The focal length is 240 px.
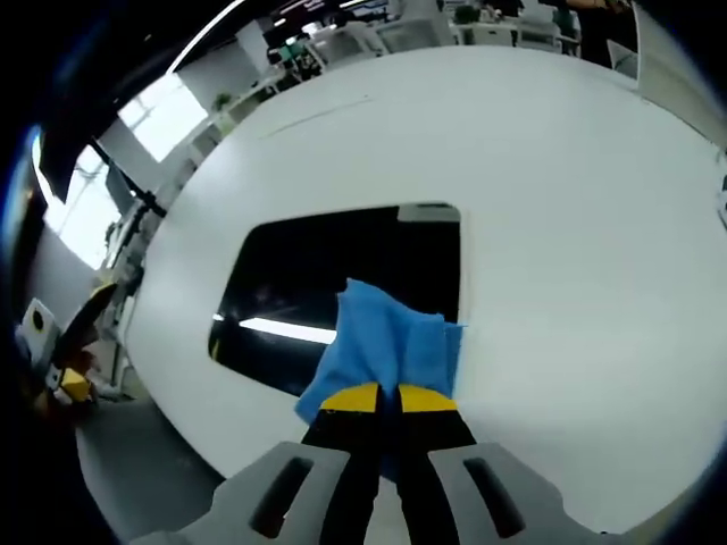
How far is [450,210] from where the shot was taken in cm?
17.1

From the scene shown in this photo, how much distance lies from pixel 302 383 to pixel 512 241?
0.175m

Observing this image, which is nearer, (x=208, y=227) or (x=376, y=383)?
(x=376, y=383)

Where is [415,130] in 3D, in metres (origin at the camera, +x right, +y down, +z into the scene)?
(0.048, -0.184, 0.254)

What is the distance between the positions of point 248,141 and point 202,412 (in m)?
0.635

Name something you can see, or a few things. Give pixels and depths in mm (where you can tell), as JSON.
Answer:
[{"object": "blue cleaning cloth", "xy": [382, 353], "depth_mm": 116}, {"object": "white table", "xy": [568, 172], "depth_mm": 159}, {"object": "dark rectangular mirror", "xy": [341, 284]}]

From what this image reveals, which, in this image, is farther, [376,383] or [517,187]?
[517,187]

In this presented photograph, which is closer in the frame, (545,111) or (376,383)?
(376,383)

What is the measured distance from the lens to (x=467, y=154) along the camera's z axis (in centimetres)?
20.5

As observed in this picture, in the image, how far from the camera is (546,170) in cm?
16.7

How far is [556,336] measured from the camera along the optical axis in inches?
4.40

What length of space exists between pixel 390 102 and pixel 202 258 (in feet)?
1.265

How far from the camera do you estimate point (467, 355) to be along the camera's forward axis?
126 millimetres

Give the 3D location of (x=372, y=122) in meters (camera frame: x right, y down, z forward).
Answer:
(-0.007, -0.231, 0.301)

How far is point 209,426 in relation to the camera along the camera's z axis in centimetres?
15.4

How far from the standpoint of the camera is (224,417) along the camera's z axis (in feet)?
0.506

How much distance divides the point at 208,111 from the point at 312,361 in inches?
228.57

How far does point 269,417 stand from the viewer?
0.473 ft
